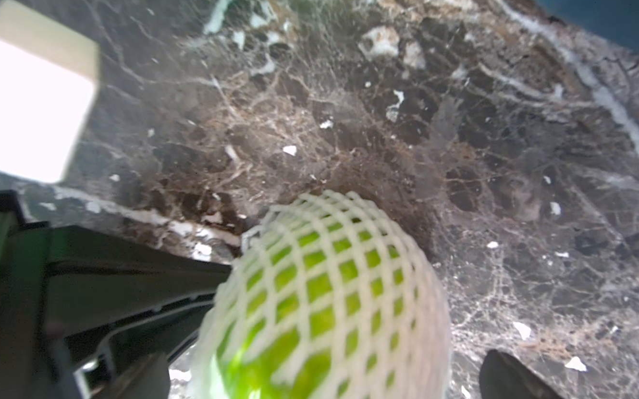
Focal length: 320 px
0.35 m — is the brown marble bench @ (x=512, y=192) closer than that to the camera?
yep
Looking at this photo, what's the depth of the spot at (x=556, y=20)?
0.127 m
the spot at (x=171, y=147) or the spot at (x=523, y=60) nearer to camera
the spot at (x=523, y=60)
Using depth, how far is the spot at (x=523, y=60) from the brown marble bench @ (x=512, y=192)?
0.051 m
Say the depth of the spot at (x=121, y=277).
0.124 m
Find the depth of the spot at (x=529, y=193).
0.140 m
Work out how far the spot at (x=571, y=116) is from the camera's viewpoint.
0.132 m
